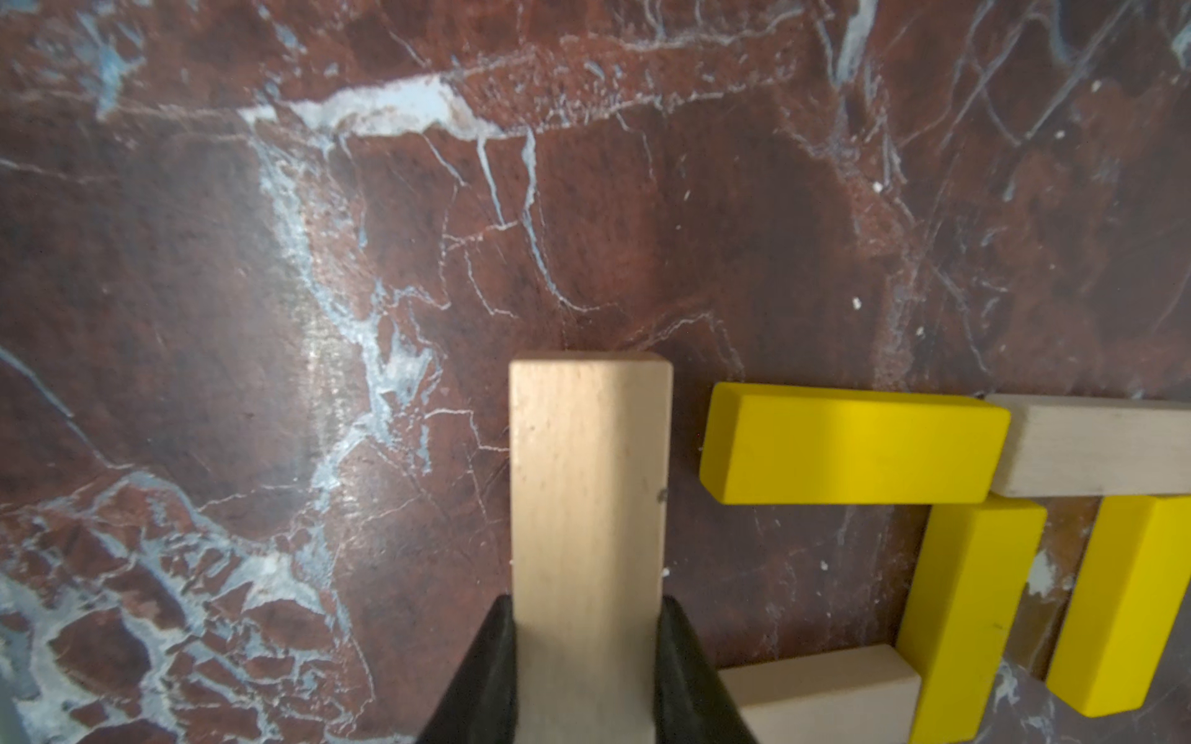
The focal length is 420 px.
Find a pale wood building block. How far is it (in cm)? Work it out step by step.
Location: (590, 516)
Edge pixels: (511, 548), (664, 548)
Apparent span = 664 - 511 = 153 px
Physical span ≈ 2.9 cm
Depth = focal length · physical span / apparent span = 420 · 2.9 / 153 = 8.0 cm
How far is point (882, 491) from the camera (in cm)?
12.5
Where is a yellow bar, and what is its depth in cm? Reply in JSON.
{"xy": [851, 444], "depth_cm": 12.0}
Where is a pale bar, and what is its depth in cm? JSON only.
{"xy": [820, 695], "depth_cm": 14.0}
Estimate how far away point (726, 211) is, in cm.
11.3
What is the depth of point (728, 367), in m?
0.12
